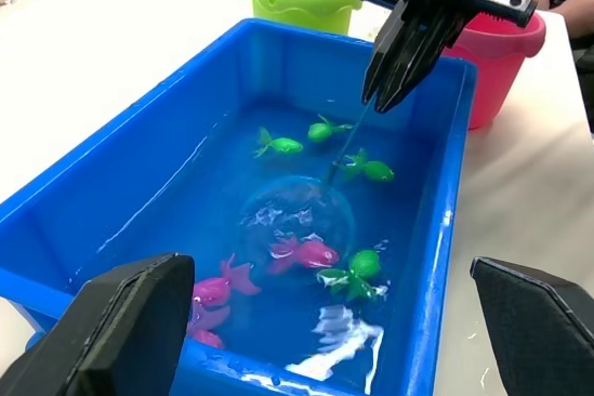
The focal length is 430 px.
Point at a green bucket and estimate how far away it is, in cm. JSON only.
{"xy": [315, 5], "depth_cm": 36.3}
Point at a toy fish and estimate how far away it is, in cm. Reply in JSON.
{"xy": [284, 145], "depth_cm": 33.8}
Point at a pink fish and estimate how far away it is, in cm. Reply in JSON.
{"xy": [312, 253], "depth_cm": 25.4}
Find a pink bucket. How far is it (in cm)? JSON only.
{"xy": [492, 43], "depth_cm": 32.6}
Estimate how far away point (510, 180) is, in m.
0.365
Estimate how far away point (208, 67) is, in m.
0.296
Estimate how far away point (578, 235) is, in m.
0.321
